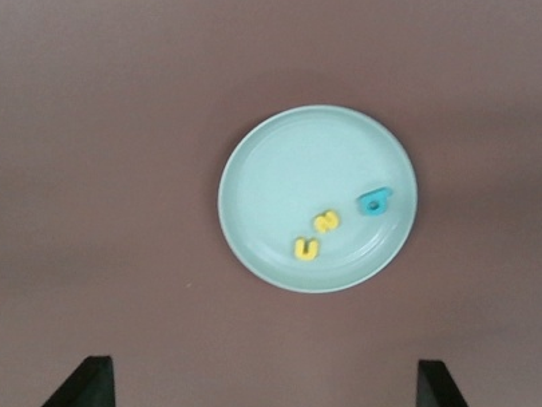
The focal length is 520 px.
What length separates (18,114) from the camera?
20.40 inches

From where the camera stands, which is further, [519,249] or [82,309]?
[82,309]

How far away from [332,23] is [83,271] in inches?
14.49

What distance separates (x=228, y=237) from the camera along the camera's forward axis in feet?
1.734

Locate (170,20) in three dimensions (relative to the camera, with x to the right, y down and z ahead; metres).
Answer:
(-0.093, -0.171, 0.484)

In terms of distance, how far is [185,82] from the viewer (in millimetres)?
503

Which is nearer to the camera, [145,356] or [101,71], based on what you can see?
[101,71]

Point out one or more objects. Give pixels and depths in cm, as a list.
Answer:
- green plate [301, 174]: 52.9 cm

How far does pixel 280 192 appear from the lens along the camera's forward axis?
21.10 inches

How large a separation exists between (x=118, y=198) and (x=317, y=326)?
0.851 feet

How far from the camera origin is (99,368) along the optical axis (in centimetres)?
14.2

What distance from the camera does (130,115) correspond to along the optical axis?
1.691ft

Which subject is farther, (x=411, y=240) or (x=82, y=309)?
(x=82, y=309)

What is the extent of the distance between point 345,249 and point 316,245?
0.033m

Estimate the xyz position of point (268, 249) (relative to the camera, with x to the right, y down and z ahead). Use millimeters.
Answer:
(-2, 49, 554)

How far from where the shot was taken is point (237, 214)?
0.538 meters

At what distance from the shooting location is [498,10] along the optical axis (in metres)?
0.470

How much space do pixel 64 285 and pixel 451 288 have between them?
426 millimetres
